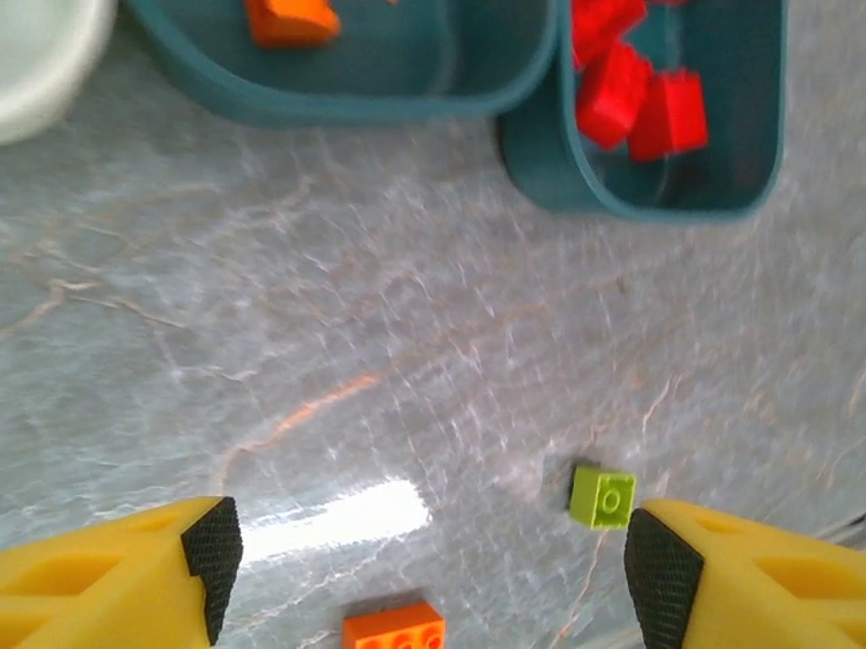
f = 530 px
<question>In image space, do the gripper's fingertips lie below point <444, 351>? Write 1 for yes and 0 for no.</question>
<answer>1</answer>
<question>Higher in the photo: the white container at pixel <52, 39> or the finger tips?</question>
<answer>the white container at pixel <52, 39></answer>
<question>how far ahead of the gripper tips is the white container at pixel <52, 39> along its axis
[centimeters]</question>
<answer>9.0 centimeters</answer>
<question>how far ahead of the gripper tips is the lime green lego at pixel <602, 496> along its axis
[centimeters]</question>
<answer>17.1 centimeters</answer>
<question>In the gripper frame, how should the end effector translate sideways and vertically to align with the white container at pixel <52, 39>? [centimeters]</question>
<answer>left by 10.3 centimeters, up by 7.9 centimeters</answer>
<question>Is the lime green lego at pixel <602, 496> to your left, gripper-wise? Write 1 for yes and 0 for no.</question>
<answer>0</answer>
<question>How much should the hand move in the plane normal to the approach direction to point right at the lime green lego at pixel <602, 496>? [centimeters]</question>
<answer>right by 10.1 centimeters, down by 15.6 centimeters</answer>
